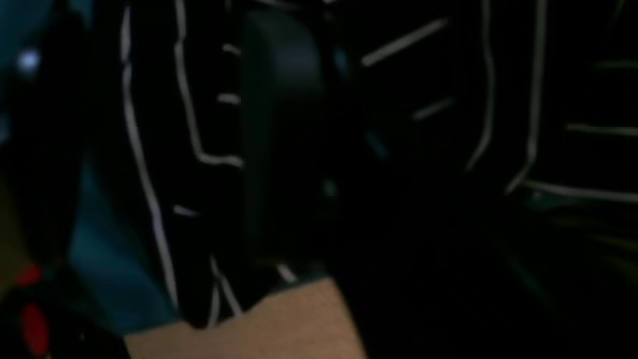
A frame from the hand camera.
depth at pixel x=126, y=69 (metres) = 0.24
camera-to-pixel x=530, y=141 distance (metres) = 0.25
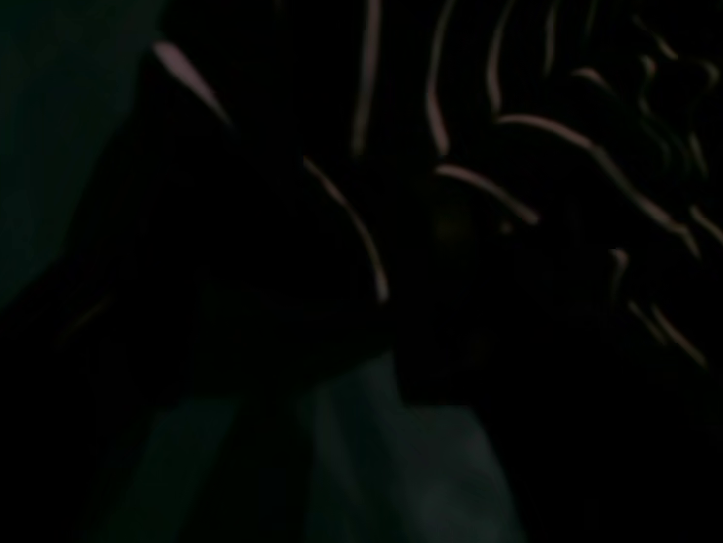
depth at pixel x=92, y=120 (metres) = 0.13
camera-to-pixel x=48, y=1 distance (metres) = 0.13
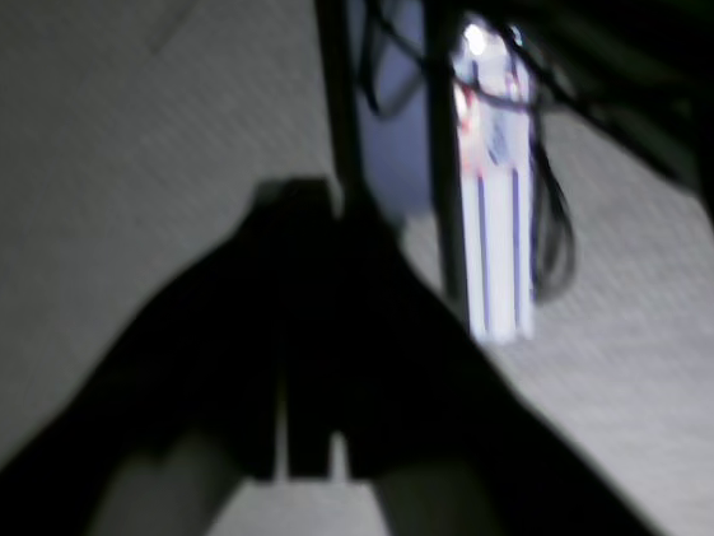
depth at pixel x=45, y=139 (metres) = 0.77
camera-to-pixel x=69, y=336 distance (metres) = 0.90
